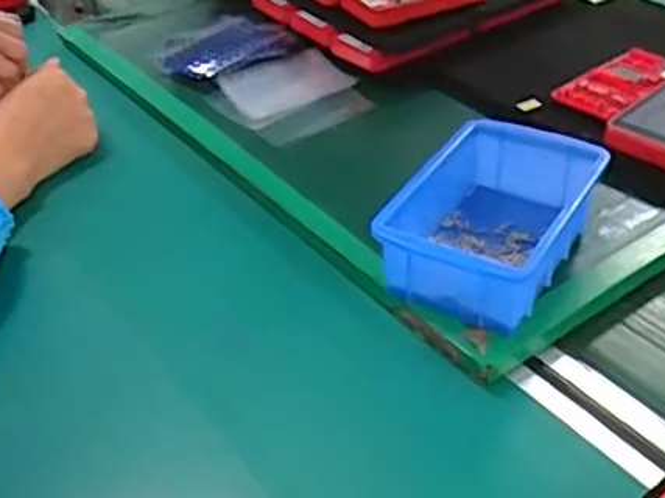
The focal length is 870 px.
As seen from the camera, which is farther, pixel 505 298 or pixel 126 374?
pixel 126 374

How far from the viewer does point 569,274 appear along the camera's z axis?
1.790 feet

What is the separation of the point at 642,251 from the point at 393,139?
0.831 feet

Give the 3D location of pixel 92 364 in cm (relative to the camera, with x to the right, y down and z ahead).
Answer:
(-22.5, 10.9, 81.4)

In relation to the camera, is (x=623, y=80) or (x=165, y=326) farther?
(x=165, y=326)

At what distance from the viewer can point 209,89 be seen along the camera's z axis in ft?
2.478

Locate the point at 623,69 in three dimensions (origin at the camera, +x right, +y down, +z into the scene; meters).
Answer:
(0.244, -0.150, 0.726)

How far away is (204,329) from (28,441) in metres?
0.193

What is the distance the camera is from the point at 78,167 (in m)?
0.709

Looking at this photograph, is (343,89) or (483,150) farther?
(343,89)

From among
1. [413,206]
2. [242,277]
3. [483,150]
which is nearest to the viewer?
[413,206]

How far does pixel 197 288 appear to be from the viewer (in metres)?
0.821

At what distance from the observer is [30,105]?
2.208ft

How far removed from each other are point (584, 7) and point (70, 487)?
0.691 m

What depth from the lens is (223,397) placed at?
923 mm

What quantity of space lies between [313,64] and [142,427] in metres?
0.406

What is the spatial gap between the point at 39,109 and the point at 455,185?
33.1 cm

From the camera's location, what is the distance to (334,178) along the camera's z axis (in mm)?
737

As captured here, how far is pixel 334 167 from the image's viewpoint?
0.733 metres

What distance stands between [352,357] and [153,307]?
226 mm

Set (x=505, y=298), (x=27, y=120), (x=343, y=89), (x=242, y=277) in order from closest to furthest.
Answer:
(x=505, y=298)
(x=27, y=120)
(x=343, y=89)
(x=242, y=277)

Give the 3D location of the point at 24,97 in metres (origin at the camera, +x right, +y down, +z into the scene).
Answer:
(-0.239, -0.118, 0.674)

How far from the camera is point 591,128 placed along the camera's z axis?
2.200 ft
